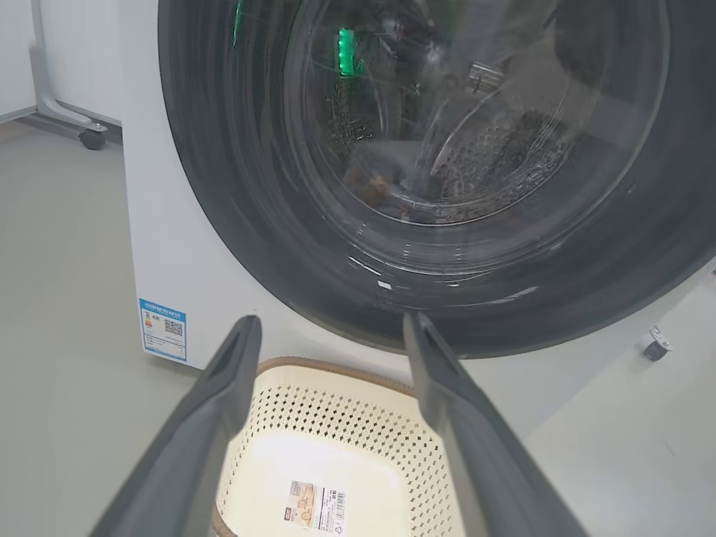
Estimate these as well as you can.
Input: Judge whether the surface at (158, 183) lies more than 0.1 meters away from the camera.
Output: yes
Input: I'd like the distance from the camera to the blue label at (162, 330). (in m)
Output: 0.447 meters
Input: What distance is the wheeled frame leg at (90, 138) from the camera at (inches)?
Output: 34.5 inches
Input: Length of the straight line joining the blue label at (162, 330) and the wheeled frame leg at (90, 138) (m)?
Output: 0.735 meters
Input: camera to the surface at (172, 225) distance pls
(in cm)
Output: 36.5 centimeters
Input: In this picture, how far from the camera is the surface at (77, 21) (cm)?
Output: 78.5 centimeters
